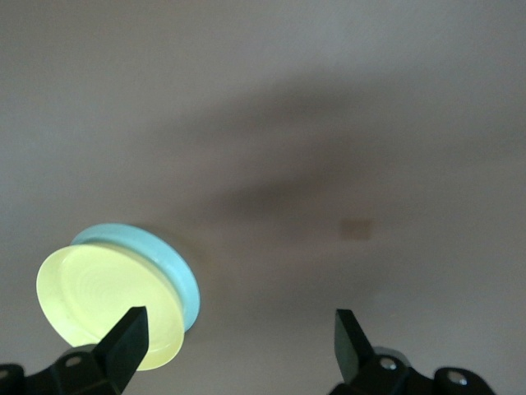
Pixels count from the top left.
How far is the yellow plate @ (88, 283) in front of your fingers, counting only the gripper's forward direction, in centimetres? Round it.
roughly 21 cm
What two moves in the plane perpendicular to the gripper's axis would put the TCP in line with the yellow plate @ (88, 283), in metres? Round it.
0.20 m to the left, 0.06 m down
